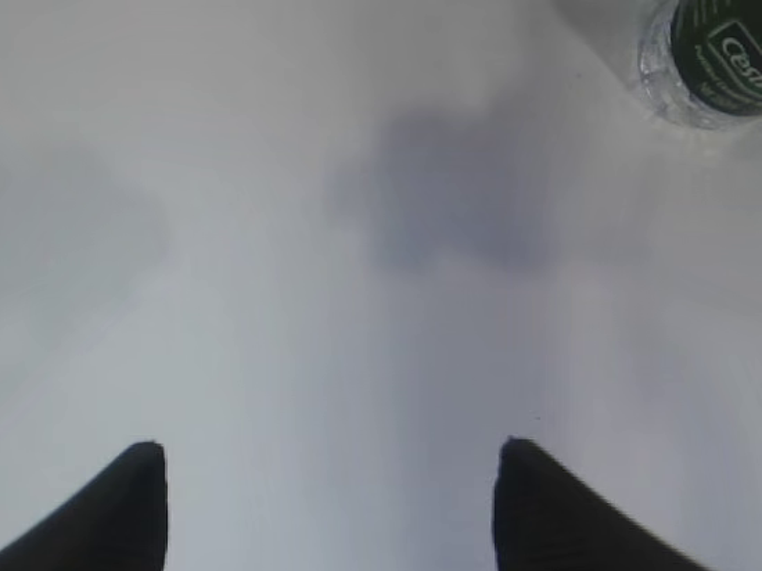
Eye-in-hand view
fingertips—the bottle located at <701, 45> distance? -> approximately 8.9 inches
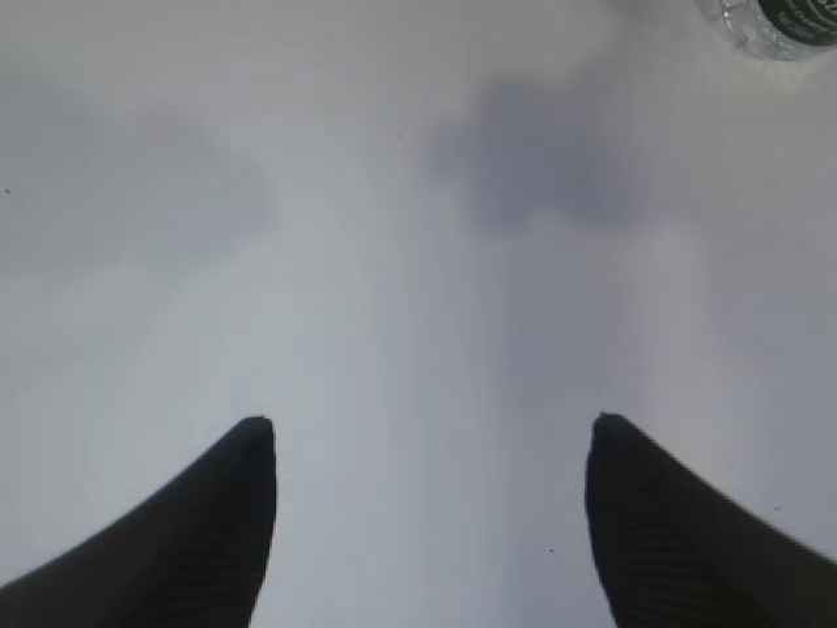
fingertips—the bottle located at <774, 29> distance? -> approximately 9.5 inches
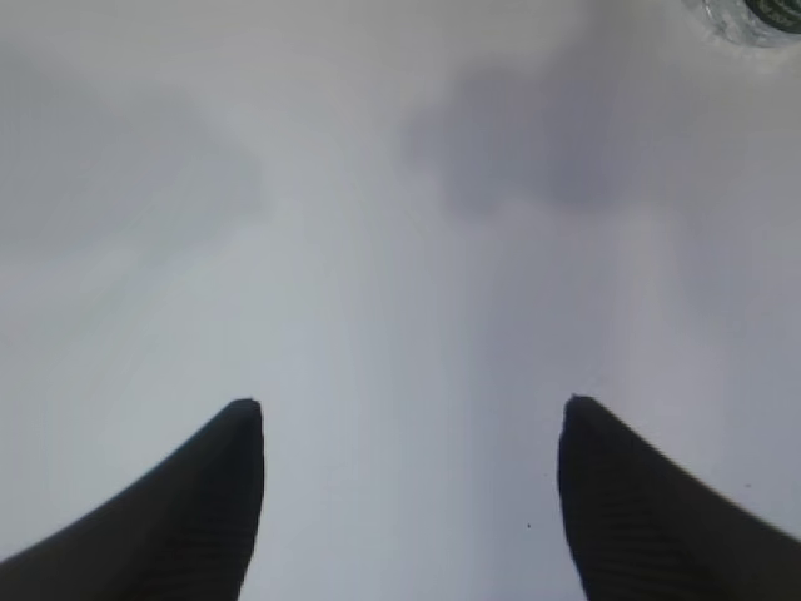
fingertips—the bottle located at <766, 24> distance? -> approximately 9.4 inches
